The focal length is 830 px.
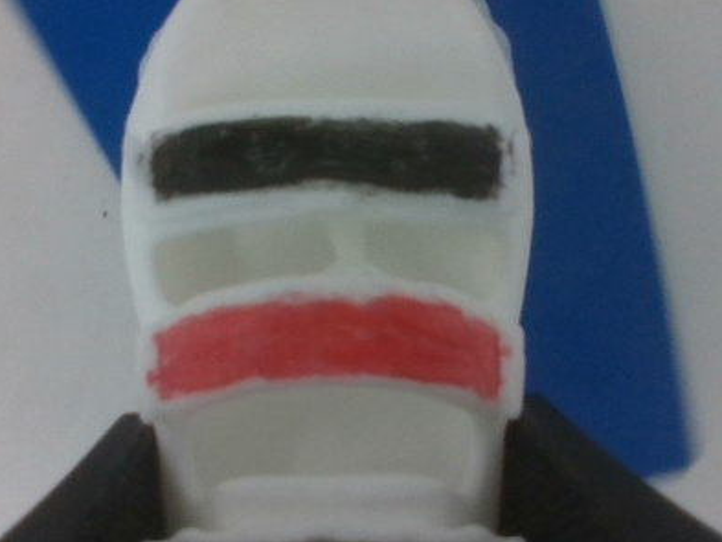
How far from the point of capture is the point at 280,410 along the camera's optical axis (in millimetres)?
90

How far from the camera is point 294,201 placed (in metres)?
0.092

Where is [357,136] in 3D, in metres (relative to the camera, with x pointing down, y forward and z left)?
(-0.015, 0.092, 0.000)

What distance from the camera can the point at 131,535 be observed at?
9.6cm

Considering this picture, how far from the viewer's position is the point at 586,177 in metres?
0.177

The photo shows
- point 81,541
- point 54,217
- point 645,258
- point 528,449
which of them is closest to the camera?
point 81,541

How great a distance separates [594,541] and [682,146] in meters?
0.111

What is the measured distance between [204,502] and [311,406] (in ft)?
0.052

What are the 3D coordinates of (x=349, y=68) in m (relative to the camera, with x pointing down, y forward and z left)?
(-0.023, 0.096, 0.001)

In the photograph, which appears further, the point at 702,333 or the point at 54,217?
the point at 702,333

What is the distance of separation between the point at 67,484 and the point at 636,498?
0.062 m

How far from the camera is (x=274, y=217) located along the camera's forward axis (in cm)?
9.2

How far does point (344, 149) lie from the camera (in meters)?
0.092

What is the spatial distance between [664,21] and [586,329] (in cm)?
6.9

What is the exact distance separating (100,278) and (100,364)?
0.021 meters

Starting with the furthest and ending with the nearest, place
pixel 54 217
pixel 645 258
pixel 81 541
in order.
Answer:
pixel 645 258 → pixel 54 217 → pixel 81 541

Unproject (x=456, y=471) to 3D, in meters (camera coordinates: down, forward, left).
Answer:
(0.023, 0.095, -0.011)

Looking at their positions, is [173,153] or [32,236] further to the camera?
[32,236]

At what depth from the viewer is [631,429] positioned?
20.8 cm

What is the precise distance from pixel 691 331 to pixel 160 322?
0.143 m

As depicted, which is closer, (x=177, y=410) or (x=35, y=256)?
(x=177, y=410)

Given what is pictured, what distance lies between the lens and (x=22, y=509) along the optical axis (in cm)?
19.4

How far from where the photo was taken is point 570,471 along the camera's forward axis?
0.096 meters
